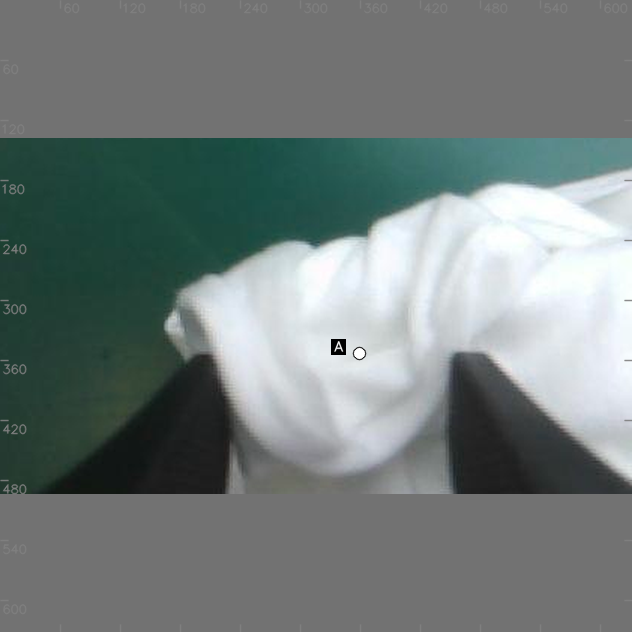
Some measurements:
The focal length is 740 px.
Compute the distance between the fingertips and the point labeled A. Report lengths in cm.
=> Around 1.0 centimetres.
